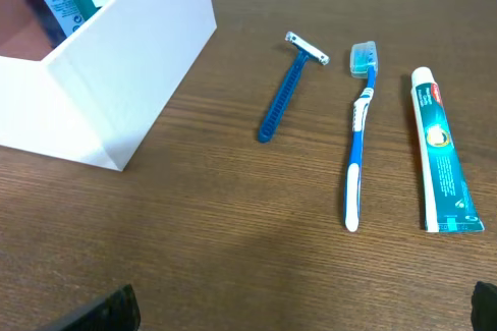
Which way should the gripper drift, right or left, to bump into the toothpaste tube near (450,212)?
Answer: right
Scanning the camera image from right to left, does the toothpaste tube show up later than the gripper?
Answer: no
